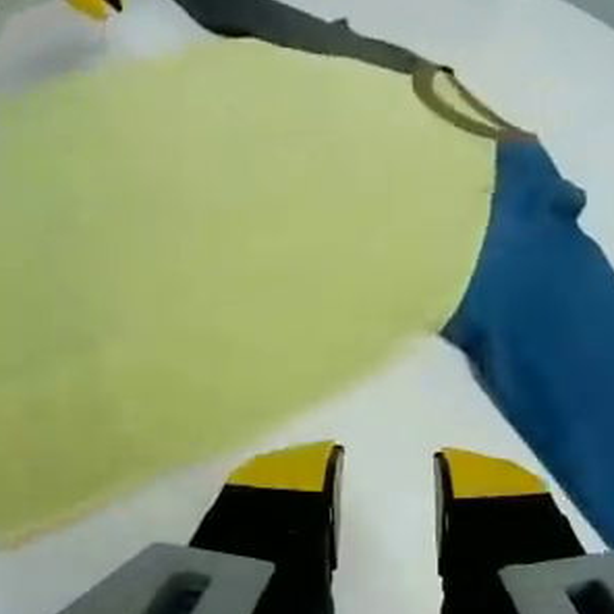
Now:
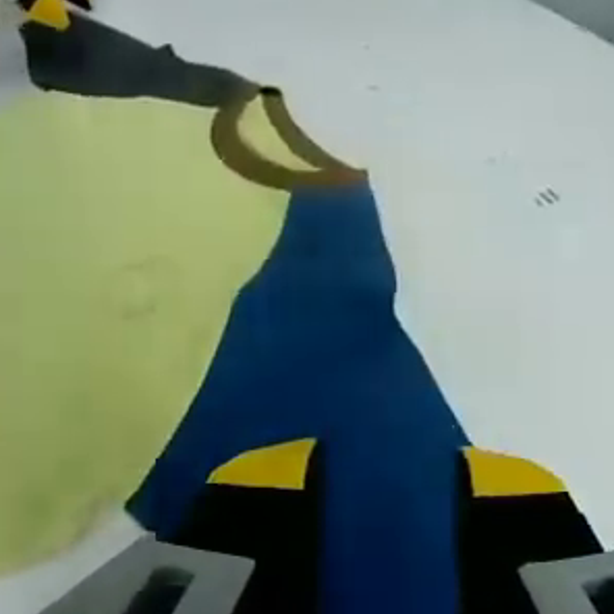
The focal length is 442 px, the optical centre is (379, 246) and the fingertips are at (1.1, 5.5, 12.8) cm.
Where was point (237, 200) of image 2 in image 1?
[458, 141]
